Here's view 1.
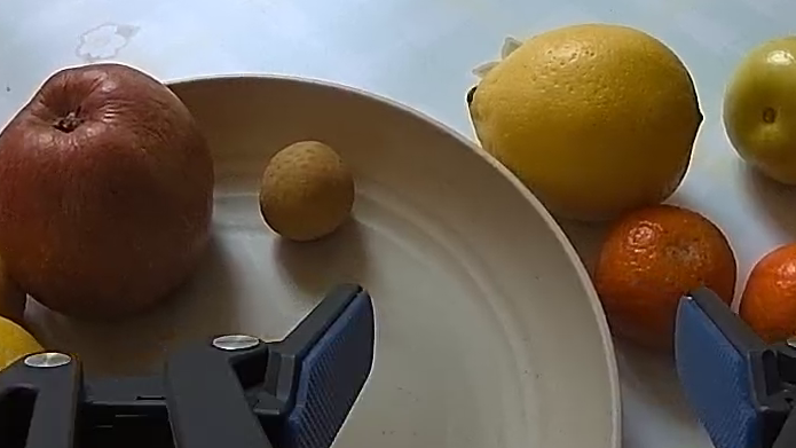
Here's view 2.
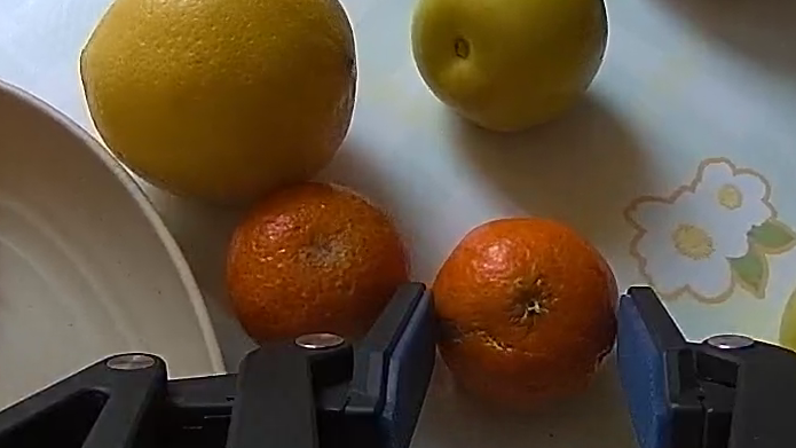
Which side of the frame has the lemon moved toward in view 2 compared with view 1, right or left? left
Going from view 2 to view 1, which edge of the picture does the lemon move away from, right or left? left
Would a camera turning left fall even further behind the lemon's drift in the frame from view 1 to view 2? no
